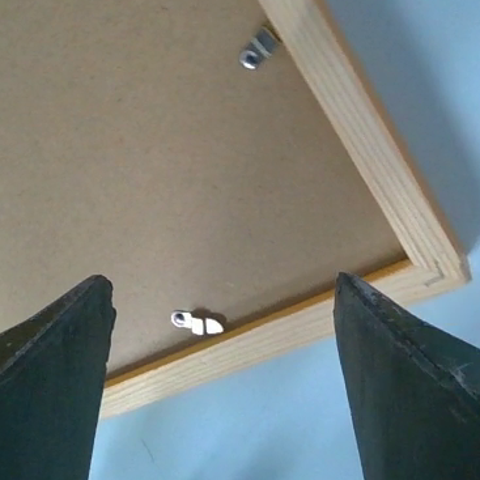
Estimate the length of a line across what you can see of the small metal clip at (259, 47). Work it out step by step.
Physical span ≈ 1.5 cm
Edges: (245, 67), (273, 31)
Span in the image = √((273 − 245)² + (67 − 31)²) = 46 px
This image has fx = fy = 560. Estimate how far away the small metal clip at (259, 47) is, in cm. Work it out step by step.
Depth = focal length × physical span / span in the image = 560 × 1.5 / 46 = 18.3 cm
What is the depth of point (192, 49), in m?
0.20
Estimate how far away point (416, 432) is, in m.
0.09
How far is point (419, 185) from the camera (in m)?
0.20
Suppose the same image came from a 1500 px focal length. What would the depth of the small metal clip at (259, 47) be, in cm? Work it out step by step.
Depth = focal length × physical span / span in the image = 1500 × 1.5 / 46 = 48.9 cm
